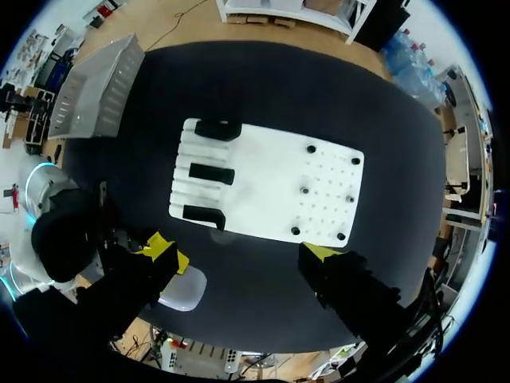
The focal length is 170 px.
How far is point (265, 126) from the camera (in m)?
0.240
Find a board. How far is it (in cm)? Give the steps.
Position in the image: (263, 183)
Edge pixels: (256, 236), (276, 130)
Apparent size = √((276 − 256)² + (236 − 130)²) = 108 px
True size ≈ 15.8 cm
Distance = focal length × true size ÷ apparent size = 170 × 15.8 ÷ 108 = 24.9 cm
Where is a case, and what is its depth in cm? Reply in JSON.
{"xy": [182, 290], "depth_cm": 9.9}
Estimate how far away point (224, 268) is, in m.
0.255
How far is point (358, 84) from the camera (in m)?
0.221
